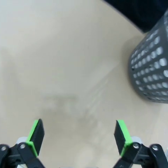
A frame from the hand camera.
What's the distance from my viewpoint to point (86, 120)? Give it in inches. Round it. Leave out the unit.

13

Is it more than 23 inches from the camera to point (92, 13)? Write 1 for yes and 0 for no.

0

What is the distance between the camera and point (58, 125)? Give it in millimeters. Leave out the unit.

313

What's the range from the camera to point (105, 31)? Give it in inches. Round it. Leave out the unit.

15

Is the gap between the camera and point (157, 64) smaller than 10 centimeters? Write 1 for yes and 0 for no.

0

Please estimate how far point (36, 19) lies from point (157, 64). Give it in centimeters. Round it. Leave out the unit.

36

